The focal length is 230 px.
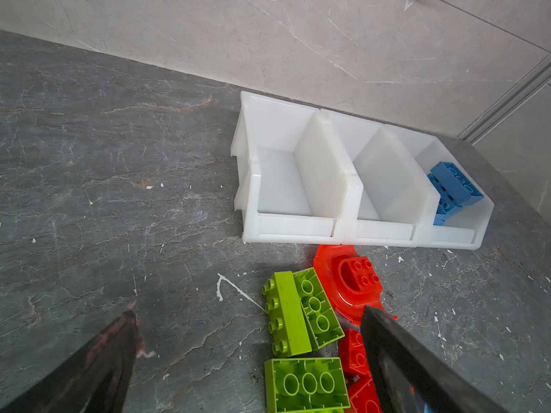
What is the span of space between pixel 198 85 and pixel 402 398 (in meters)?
0.46

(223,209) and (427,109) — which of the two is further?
(427,109)

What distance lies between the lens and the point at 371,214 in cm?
37.4

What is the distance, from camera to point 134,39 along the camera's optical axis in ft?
1.27

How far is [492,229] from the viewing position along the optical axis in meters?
0.48

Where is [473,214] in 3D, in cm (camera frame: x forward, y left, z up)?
(36.9, -28.6, -1.0)

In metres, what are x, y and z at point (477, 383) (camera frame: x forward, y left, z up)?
(0.278, -0.213, -0.177)

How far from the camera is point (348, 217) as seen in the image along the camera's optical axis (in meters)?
0.28

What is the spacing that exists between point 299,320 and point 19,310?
0.22m

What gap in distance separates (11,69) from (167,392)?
43.2 cm

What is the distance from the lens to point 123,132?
11.36 inches

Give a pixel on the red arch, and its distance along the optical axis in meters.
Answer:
(327, 272), 0.268 meters

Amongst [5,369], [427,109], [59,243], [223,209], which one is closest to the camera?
[5,369]

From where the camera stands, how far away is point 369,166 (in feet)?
1.31

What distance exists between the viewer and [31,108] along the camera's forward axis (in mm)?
256

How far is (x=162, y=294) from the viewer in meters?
0.20

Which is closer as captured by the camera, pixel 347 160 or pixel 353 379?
pixel 353 379

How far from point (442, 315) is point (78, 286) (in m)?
0.40
